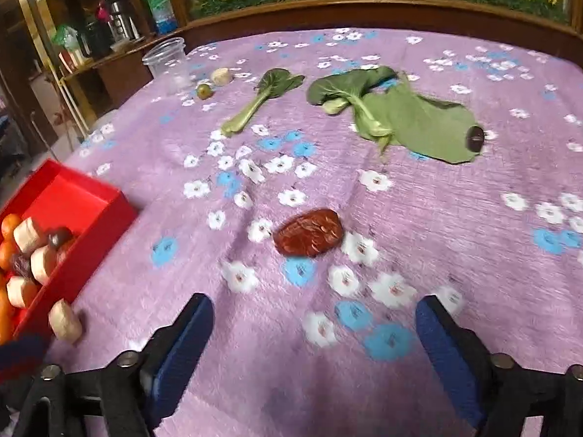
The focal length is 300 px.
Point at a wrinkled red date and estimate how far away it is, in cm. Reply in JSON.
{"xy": [309, 232], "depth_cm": 18.5}
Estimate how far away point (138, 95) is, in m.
0.465
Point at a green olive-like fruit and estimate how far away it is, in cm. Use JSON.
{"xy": [204, 91], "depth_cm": 38.6}
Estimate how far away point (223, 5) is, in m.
1.099
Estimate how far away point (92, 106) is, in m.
1.615
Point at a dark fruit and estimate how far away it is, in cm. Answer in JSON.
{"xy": [475, 137], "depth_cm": 23.7}
